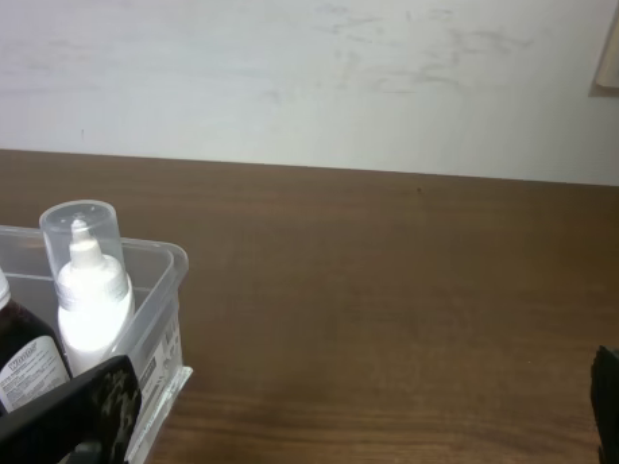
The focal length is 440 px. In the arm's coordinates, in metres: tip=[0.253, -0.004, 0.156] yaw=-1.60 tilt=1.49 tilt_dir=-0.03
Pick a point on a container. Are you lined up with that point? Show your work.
Container: pixel (157, 262)
Where the gripper would land, going straight down: below the image
Error right in the image ~ -0.106 m
Error up in the image ~ 0.141 m
Image right, in the arm's axes = (cos(yaw), sin(yaw)) = (cos(-1.60), sin(-1.60)) = (-0.029, -1.000)
Image up, in the arm's axes = (-sin(yaw), cos(yaw)) = (1.000, -0.029)
Move = error right * image right + error up * image up = -0.106 * (-0.029, -1.000) + 0.141 * (1.000, -0.029) = (0.144, 0.102) m
Target = tip + move = (0.253, -0.004) + (0.144, 0.102) = (0.397, 0.098) m
Length of the move = sqrt(0.144**2 + 0.102**2) = 0.176 m
Lined up (within 0.02 m)? 0.176 >= 0.02, so no
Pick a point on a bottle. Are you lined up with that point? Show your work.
Bottle: pixel (2, 341)
Where the gripper would land, going straight down: below the image
Error right in the image ~ -0.162 m
Error up in the image ~ 0.085 m
Image right, in the arm's axes = (cos(yaw), sin(yaw)) = (cos(-1.60), sin(-1.60)) = (-0.029, -1.000)
Image up, in the arm's axes = (-sin(yaw), cos(yaw)) = (1.000, -0.029)
Move = error right * image right + error up * image up = -0.162 * (-0.029, -1.000) + 0.085 * (1.000, -0.029) = (0.090, 0.160) m
Target = tip + move = (0.253, -0.004) + (0.090, 0.160) = (0.343, 0.156) m
Length of the move = sqrt(0.090**2 + 0.160**2) = 0.184 m
Lined up (within 0.02 m)? 0.184 >= 0.02, so no
